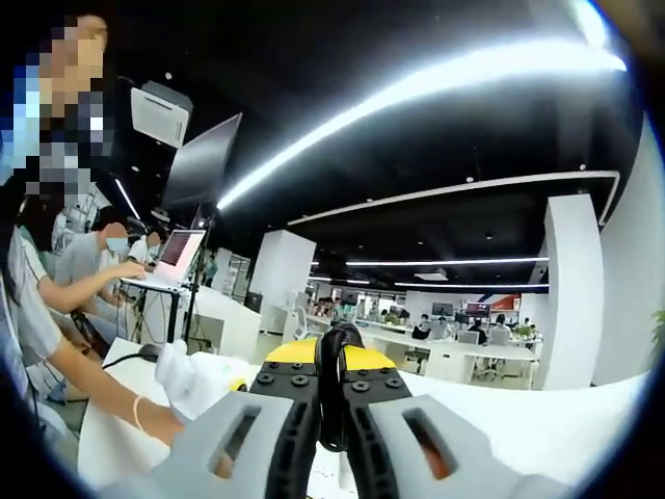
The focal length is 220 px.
(1) How much farther from the viewer is the surface at (423,379) than the surface at (220,361)? I need it in m. Format: JSON
Solution: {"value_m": 0.64}
(2) Depth estimate for the surface at (383,174), please. I need it in m. Format: JSON
Solution: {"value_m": 2.80}
(3) Report the depth value at the surface at (410,109). I need it in m. Format: JSON
Solution: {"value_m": 1.76}
(4) Depth of the surface at (290,220) from the viewer? I need it in m. Format: JSON
Solution: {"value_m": 4.88}
(5) Estimate depth: the surface at (244,148). I need it in m. Format: JSON
Solution: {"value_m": 2.86}
(6) The surface at (453,293): more than 2.1 metres from the lens or not? Format: JSON
Solution: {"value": true}
(7) Judging from the image, how far is the surface at (383,174) from the surface at (423,379)? I need it in m. Format: JSON
Solution: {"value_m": 2.58}
(8) Estimate the real-world distance between the surface at (244,148) and the surface at (220,361). I need it in m. Format: JSON
Solution: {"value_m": 3.36}
